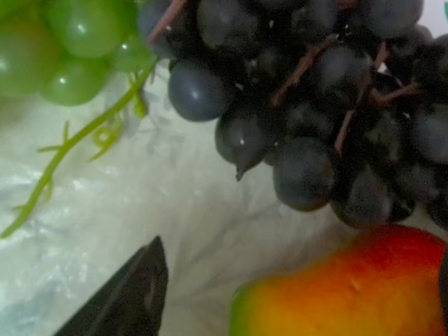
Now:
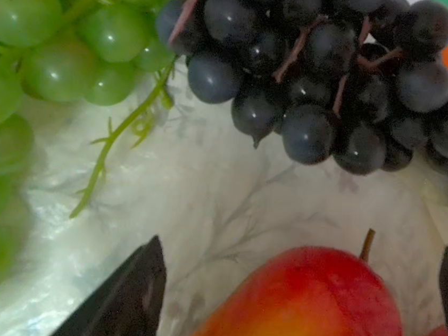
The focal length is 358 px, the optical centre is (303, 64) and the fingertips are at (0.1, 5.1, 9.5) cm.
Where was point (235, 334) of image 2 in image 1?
out of view
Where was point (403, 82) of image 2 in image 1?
[421, 125]
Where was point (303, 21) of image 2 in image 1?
[311, 37]
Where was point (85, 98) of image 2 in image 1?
[40, 94]
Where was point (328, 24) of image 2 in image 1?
[341, 47]
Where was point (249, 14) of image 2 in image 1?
[251, 21]
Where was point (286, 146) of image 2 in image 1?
[276, 183]
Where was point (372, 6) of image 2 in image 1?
[393, 33]
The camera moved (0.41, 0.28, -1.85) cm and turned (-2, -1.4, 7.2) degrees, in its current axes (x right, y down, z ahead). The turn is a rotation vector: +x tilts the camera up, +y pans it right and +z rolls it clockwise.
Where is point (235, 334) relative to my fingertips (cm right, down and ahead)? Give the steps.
Same point in image 1: out of view, so can't triangulate
Depth by eye ≈ 9.7 cm
Right of the camera ≈ -1.8 cm
Down from the camera ≈ 6.9 cm
Offset = (right, down, depth) − fingertips = (-1.8, 6.9, 9.7) − (0.1, 5.1, 9.5) = (-1.9, 1.8, 0.2) cm
Would closing now pinch that exact spot? maybe
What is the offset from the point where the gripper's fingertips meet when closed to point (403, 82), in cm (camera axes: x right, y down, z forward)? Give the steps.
Same point in image 1: (421, 125)
Lens distortion: small
Corrected for the turn = (421, 125) rotated by (2, 1.4, -7.2) degrees = (436, 97)
Disparity in x = 436 − 403 = 33 px
Pixels from centre = 436 − 303 = 133 px
Depth = (focal length × move right − pixels from centre × move ahead) / disparity = (358 × 0.41 − 133 × (-1.85)) / 33 = (146.78 − (-246.05)) / 33 = 392.83 / 33 = 11.9 cm
Right of the camera = (x − centre x) × depth / focal length = (403 − 303) × 11.9 / 358 = 3.3 cm
Down from the camera = (y − centre y) × depth / focal length = (82 − 64) × 11.9 / 358 = 0.6 cm
Offset = (right, down, depth) − fingertips = (3.3, 0.6, 11.9) − (0.1, 5.1, 9.5) = (3.2, -4.5, 2.4) cm
Would closing now pinch that exact spot? no
